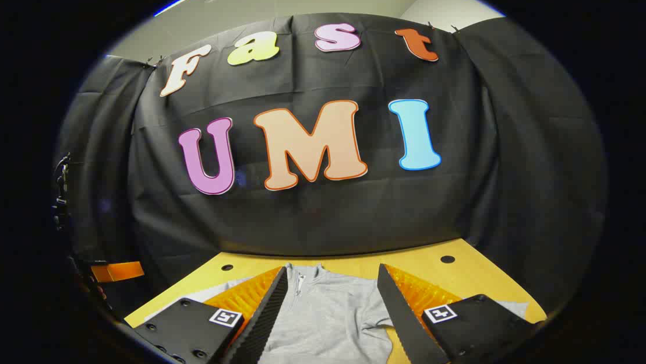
Looking at the sweatshirt at (x=330, y=319) and the table at (x=423, y=251), the camera sits closer to the sweatshirt.
Measured in 3D, the distance from the point at (x=219, y=263) to the point at (x=362, y=65) is 106 cm.
From the lens, the point at (x=394, y=170) is about 59 cm away.
The point at (x=461, y=272) is at a depth of 39 cm.
From the viewpoint of this photo, the point at (x=219, y=263) is 62 cm away.
Of the two, the point at (x=445, y=258) and the point at (x=204, y=220), the one nearest the camera is the point at (x=445, y=258).
In this image, the depth of the point at (x=265, y=179) is roughly 61 cm.
